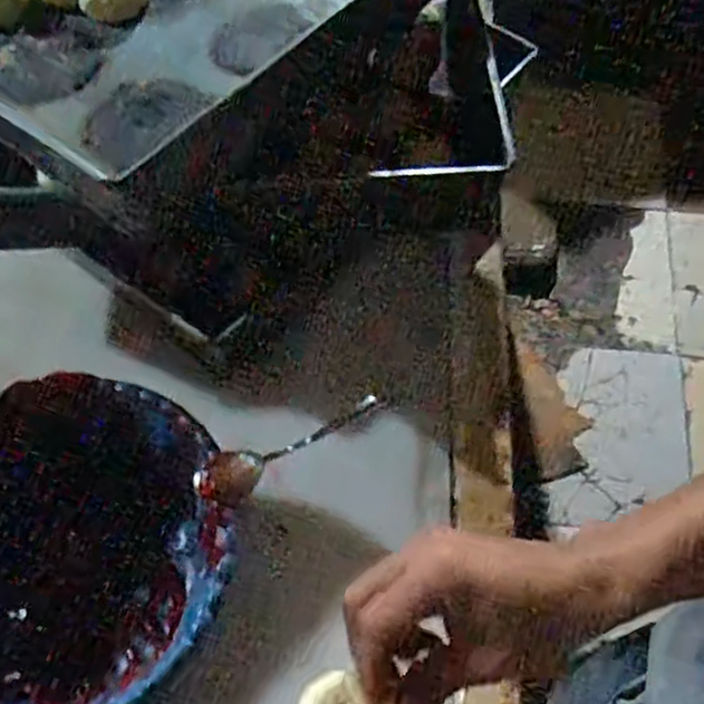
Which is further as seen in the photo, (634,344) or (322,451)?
(634,344)

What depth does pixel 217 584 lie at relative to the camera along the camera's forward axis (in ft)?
1.428

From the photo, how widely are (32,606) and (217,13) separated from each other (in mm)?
451

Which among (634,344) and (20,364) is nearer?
(20,364)

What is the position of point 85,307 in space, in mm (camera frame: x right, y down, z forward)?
(-204, -34, 582)

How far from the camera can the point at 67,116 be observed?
21.71 inches

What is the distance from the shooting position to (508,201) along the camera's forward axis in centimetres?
175.5

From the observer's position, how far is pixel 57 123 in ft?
1.791

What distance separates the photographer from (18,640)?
0.446m

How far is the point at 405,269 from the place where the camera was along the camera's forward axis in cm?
62.3

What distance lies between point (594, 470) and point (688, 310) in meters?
0.439

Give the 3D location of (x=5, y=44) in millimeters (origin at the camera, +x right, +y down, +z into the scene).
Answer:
(-266, -236, 585)

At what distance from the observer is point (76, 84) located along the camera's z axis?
0.586m

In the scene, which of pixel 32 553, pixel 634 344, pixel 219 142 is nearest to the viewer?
pixel 32 553

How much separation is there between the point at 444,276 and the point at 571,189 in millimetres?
1242

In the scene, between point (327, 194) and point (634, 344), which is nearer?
point (327, 194)

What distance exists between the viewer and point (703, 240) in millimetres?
1724

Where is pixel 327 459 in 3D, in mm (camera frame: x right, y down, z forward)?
(-18, 79, 561)

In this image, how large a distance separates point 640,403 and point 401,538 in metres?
1.140

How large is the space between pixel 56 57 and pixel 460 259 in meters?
0.357

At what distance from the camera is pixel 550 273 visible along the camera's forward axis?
1702 mm

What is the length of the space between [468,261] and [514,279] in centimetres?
107.9

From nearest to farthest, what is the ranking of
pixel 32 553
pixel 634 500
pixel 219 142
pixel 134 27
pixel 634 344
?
pixel 32 553
pixel 219 142
pixel 134 27
pixel 634 500
pixel 634 344
